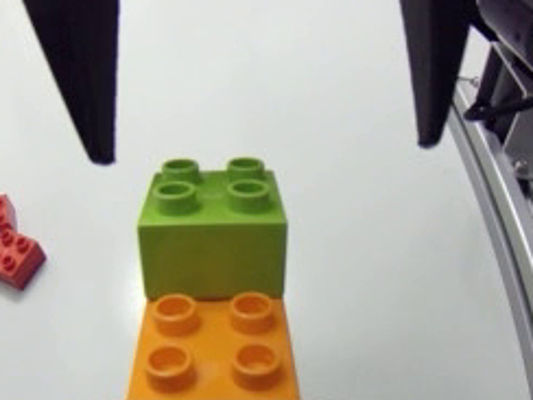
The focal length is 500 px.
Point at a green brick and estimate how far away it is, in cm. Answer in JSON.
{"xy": [215, 230], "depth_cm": 10.3}
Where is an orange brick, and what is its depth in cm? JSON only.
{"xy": [215, 379], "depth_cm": 9.2}
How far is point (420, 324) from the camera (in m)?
0.28
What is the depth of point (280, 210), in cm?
10.6
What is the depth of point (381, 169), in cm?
35.4
